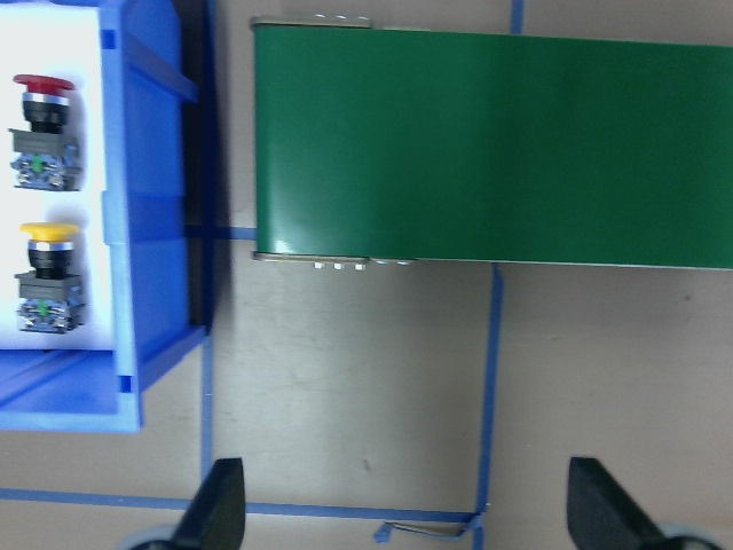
Prompt: distance camera the spot at pixel [277, 213]
[m] Reply in plain English.
Response: Relative to the camera, the spot at pixel [277, 213] sits at a depth of 0.362 meters.

Prompt: depth check: the spot at pixel [693, 417] vs the spot at pixel [412, 202], which is farther
Reply in plain English.
Response: Comparing how far the spot at pixel [693, 417] and the spot at pixel [412, 202] are from the camera, the farther is the spot at pixel [693, 417].

Prompt: is the spot at pixel [249, 394] nearer to camera compared to the spot at pixel [671, 140]
Response: no

